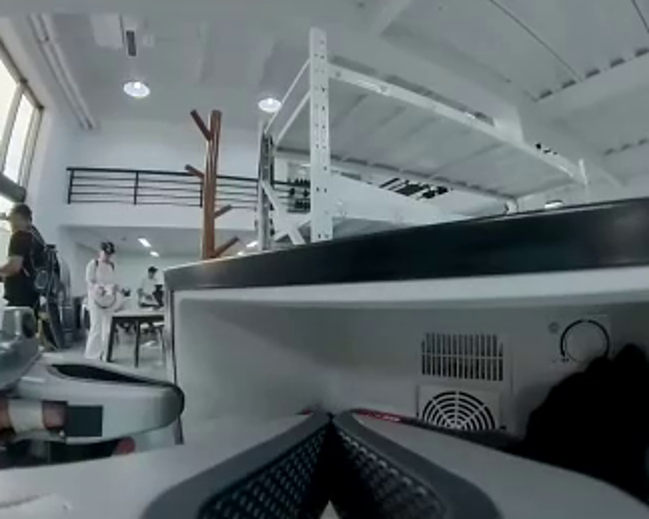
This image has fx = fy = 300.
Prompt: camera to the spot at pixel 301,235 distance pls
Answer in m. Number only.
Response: 0.93

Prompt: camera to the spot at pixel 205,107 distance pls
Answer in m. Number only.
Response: 5.42

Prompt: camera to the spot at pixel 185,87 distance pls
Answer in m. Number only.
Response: 4.78

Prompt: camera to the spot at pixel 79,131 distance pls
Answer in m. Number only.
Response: 5.50

